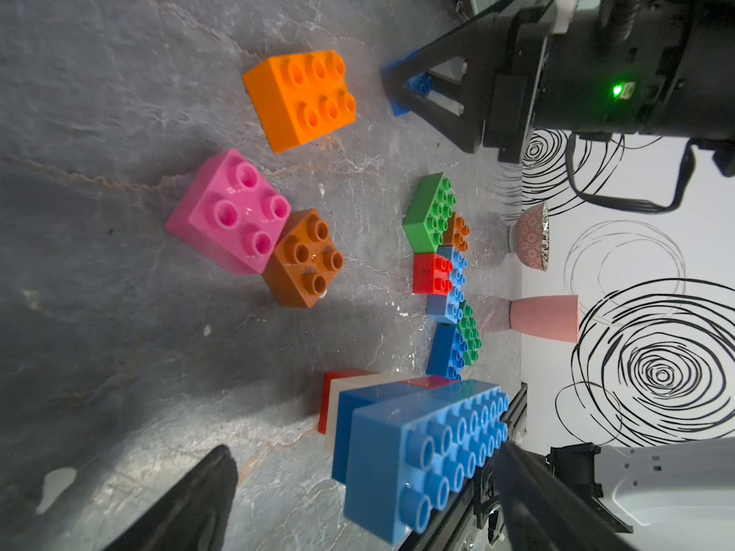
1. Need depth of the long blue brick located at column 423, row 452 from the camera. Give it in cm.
9.2
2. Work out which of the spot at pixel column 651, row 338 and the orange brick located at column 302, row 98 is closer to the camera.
orange brick located at column 302, row 98
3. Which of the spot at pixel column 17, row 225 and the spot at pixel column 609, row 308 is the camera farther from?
spot at pixel column 609, row 308
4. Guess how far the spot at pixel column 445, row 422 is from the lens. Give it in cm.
11.7
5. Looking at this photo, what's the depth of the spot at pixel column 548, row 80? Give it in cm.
17.1
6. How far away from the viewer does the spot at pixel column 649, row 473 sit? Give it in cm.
32.9
